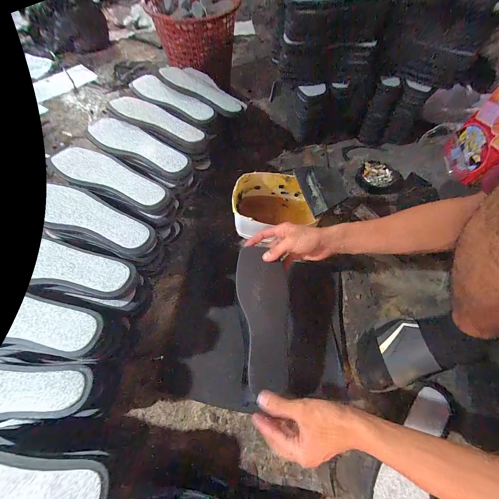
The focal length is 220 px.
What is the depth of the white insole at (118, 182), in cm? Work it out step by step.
Edges: (52, 156), (171, 201)
Real size ~ 25.1 cm
Size in pixels = sqrt((171 - 52)**2 + (201 - 156)**2) = 127 px
Depth = focal length * real size / size in pixels = 220 * 25.1 / 127 = 43.5 cm
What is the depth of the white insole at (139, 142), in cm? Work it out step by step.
Edges: (89, 125), (191, 167)
Real size ~ 24.1 cm
Size in pixels = sqrt((191 - 89)**2 + (167 - 125)**2) = 110 px
Depth = focal length * real size / size in pixels = 220 * 24.1 / 110 = 48.2 cm
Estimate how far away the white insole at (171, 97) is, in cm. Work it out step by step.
Edges: (133, 80), (212, 119)
Real size ~ 21.6 cm
Size in pixels = sqrt((212 - 133)**2 + (119 - 80)**2) = 88 px
Depth = focal length * real size / size in pixels = 220 * 21.6 / 88 = 54.0 cm
